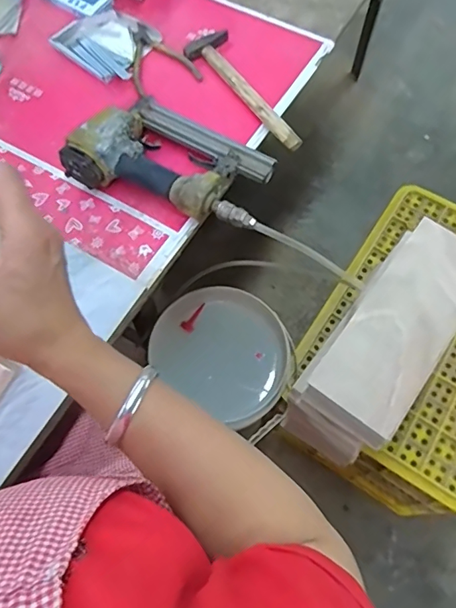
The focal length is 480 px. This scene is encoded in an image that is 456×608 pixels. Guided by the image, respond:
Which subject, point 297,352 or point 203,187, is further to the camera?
point 297,352

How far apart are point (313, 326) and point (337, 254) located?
471 mm

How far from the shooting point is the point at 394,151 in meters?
1.542

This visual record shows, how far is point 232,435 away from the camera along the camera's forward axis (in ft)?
1.058

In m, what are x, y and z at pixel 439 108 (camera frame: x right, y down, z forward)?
(0.721, -0.666, 1.641)

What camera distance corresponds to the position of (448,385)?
925 millimetres

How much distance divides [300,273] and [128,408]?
103.6cm

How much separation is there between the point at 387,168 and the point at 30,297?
1.432m

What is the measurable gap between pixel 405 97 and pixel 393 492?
1305mm

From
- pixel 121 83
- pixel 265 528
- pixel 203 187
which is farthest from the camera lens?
pixel 121 83

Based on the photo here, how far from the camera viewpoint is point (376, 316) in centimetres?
69.9

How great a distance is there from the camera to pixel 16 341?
28.7 cm

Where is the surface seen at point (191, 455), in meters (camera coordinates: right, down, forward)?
(-0.023, 0.097, 0.310)

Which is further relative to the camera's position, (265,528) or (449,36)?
(449,36)

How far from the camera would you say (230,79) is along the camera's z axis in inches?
27.50

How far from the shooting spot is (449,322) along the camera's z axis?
2.281ft

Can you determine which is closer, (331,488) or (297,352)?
(297,352)

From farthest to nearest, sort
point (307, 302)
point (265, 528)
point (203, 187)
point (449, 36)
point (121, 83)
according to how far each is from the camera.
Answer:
point (449, 36) → point (307, 302) → point (121, 83) → point (203, 187) → point (265, 528)

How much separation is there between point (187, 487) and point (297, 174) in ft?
4.851

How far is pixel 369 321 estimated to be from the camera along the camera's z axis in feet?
2.278

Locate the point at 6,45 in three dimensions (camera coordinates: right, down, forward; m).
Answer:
(-0.359, -0.421, 0.784)

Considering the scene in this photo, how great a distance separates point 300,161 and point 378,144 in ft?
0.829

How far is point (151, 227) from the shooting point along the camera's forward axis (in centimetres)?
61.8
